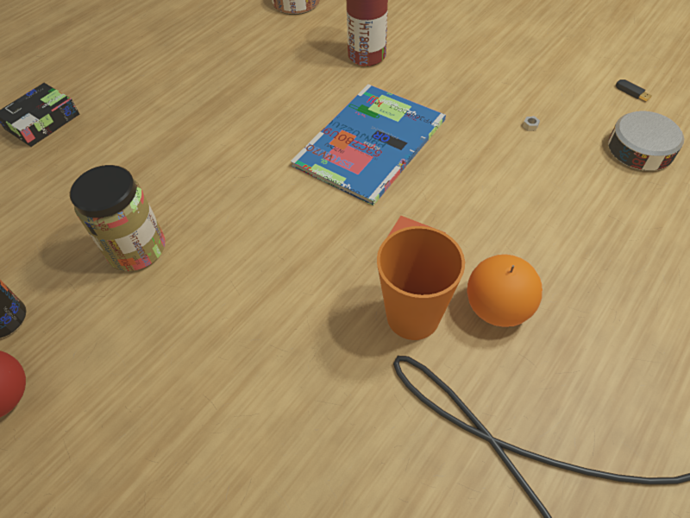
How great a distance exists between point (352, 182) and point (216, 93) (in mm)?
290

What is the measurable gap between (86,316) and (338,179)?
34.5cm

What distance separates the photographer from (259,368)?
1.917 ft

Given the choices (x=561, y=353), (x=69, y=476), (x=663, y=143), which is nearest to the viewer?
(x=69, y=476)

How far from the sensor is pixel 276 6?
96.9 centimetres

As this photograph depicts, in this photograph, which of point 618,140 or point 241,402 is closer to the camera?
point 241,402

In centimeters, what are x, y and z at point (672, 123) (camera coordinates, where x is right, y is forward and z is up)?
(43.0, 72.7, 17.7)

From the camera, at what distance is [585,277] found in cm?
63.5

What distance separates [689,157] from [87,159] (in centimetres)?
82.2

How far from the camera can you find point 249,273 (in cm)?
65.5

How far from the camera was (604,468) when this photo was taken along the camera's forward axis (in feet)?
1.686

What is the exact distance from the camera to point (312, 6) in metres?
0.967

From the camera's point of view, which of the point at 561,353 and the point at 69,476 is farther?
the point at 561,353

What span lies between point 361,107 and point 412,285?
319mm

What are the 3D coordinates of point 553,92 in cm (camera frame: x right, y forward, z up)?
(31.0, 82.5, 24.7)

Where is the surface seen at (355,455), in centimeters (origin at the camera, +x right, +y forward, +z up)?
(1.0, 52.9, -18.7)

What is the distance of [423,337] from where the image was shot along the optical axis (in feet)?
1.942

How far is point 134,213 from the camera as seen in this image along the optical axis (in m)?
0.598

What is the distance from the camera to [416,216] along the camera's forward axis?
697 millimetres

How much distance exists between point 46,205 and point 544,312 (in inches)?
25.13

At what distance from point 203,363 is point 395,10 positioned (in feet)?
2.308

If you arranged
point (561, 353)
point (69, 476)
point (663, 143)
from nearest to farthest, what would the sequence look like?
point (69, 476) < point (561, 353) < point (663, 143)
